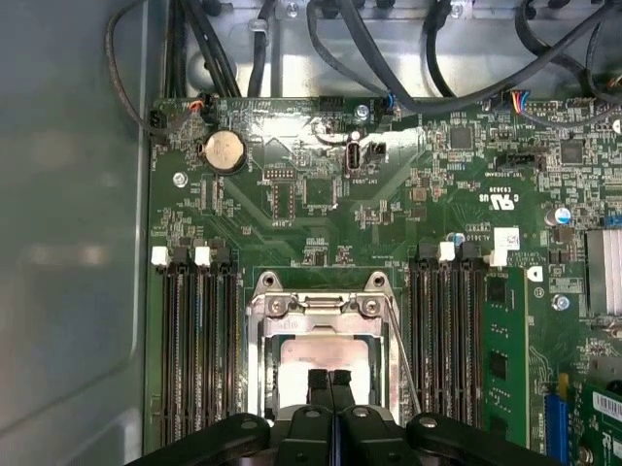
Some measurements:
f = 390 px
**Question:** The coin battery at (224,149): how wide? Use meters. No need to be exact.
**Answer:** Roughly 0.02 meters.

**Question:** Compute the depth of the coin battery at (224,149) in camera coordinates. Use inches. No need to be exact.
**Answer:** The coin battery at (224,149) sits about 8 inches away.

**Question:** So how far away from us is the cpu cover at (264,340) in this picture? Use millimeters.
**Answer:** About 190 millimeters from the camera.

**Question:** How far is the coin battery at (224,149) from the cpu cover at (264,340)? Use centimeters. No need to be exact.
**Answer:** Straight line: 10 centimeters.

